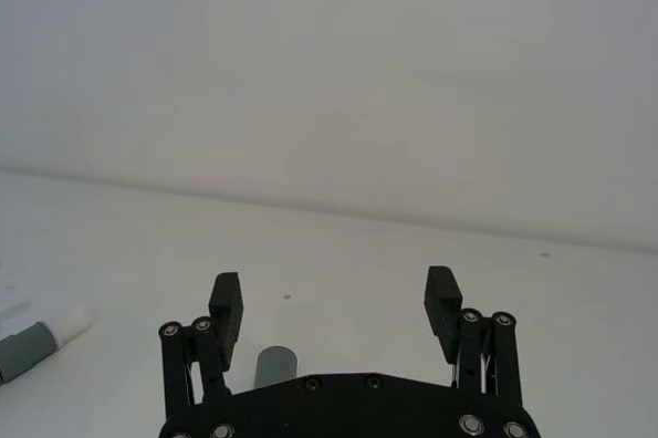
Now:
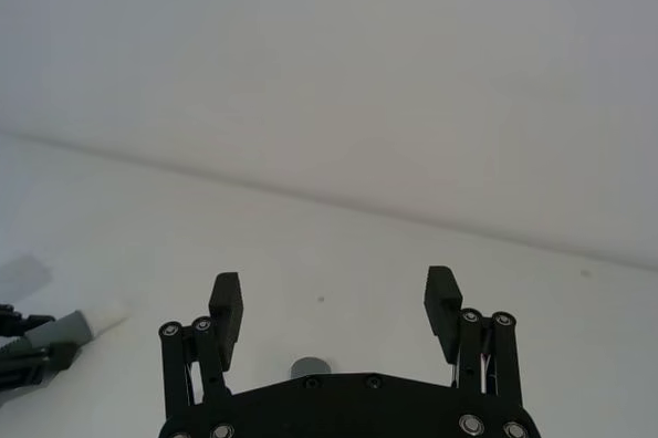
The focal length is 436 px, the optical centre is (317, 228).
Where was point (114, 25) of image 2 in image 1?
[66, 47]
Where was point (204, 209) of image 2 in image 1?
[167, 220]
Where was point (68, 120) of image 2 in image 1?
[25, 144]
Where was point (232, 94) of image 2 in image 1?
[187, 106]
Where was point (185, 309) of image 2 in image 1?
[151, 313]
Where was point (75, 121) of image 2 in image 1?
[33, 144]
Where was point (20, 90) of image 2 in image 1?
out of view
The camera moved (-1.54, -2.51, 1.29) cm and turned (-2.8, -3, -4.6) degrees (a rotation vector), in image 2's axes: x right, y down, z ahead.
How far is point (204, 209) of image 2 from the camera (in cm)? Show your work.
In image 1: (167, 220)
Lens distortion: small
Corrected for the turn = (167, 220) rotated by (2.8, 3, 4.6) degrees = (194, 188)
Parallax in y = 188 - 209 = -21 px
Pixels from centre = 188 - 228 = -40 px
Depth = (focal length * move down - pixels from centre * move ahead) / parallax = (436 * (-2.51) - (-40) * 1.29) / (-21) = (-1094.36 - (-51.6)) / (-21) = -1042.76 / (-21) = 49.7 cm
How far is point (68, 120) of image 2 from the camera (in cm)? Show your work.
In image 1: (25, 144)
Lens distortion: small
Corrected for the turn = (25, 144) rotated by (2.8, 3, 4.6) degrees = (62, 103)
Parallax in y = 103 - 120 = -17 px
Pixels from centre = 103 - 228 = -125 px
Depth = (focal length * move down - pixels from centre * move ahead) / parallax = (436 * (-2.51) - (-125) * 1.29) / (-17) = (-1094.36 - (-161.25)) / (-17) = -933.11 / (-17) = 54.9 cm
